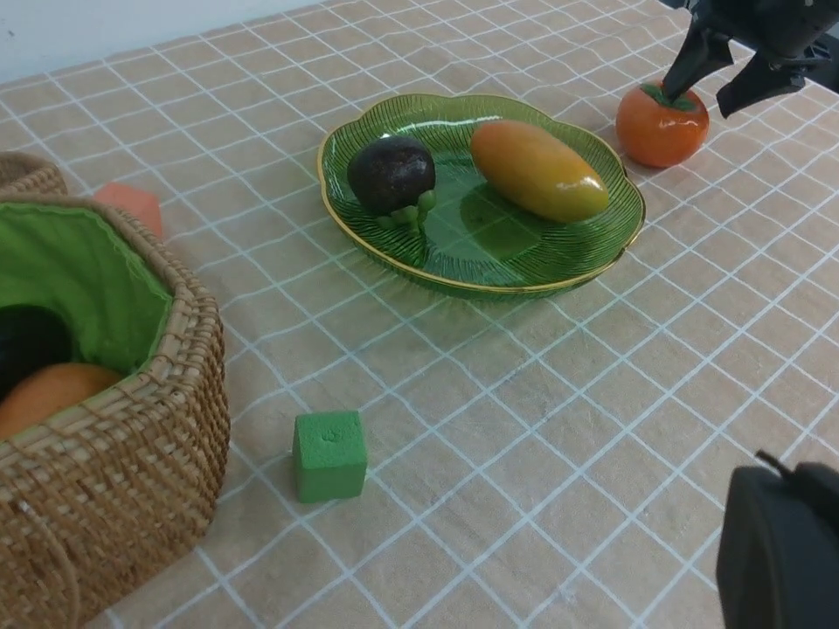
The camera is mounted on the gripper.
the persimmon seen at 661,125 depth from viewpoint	677 mm
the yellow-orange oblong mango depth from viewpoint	601 mm
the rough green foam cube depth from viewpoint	418 mm
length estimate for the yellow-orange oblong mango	117 mm
